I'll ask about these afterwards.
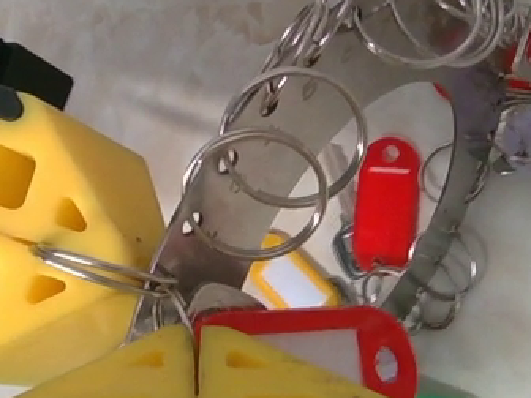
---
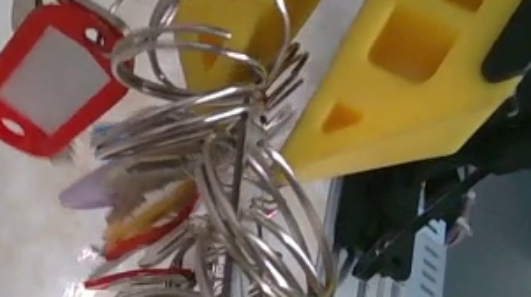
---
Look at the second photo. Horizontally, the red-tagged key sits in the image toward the left.
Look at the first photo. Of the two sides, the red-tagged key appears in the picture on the right.
